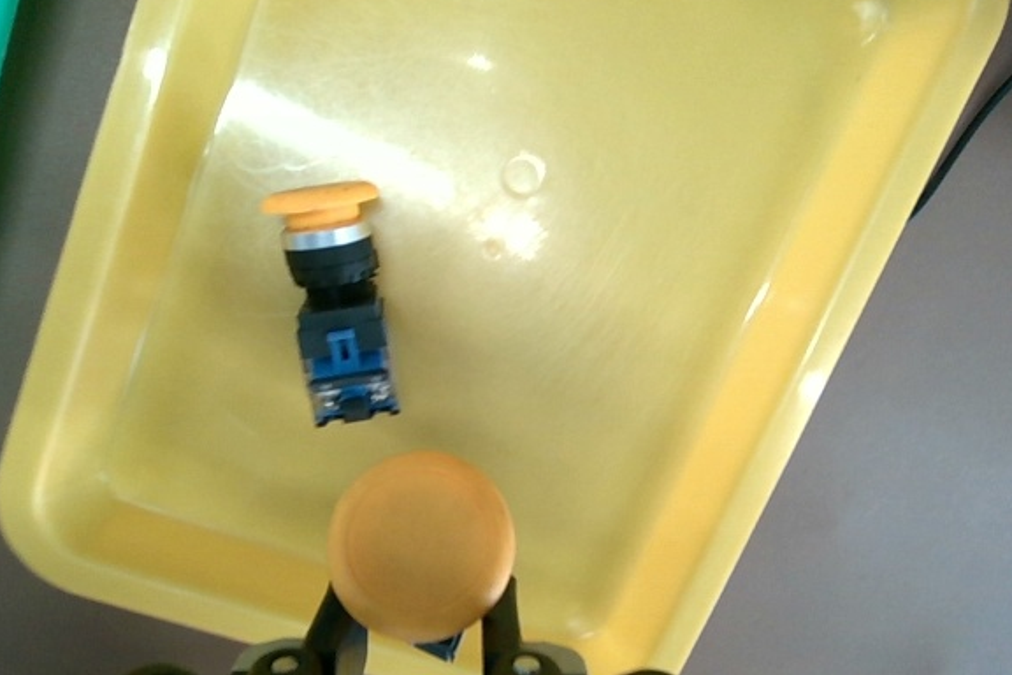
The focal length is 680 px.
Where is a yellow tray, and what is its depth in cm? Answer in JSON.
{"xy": [649, 160], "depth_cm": 25.5}
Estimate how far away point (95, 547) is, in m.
0.243
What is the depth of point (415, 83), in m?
0.240
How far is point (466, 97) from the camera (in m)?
0.243
